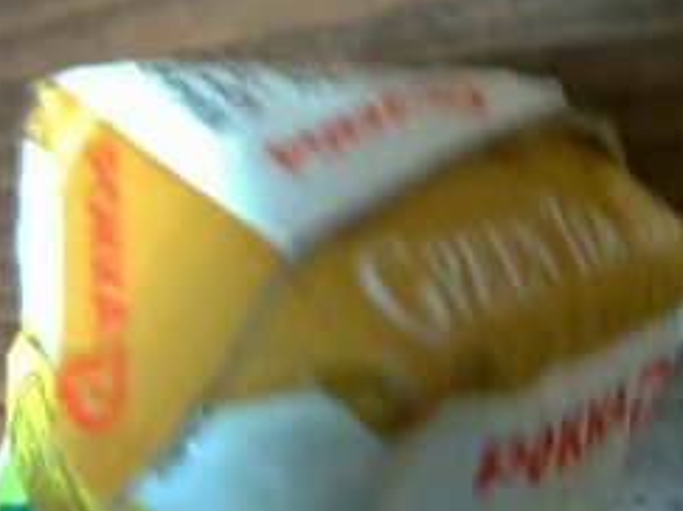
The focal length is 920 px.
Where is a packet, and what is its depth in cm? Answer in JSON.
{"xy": [361, 276], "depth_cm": 6.0}
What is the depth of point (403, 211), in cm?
6.4
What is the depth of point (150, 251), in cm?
6.2
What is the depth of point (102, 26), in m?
0.124
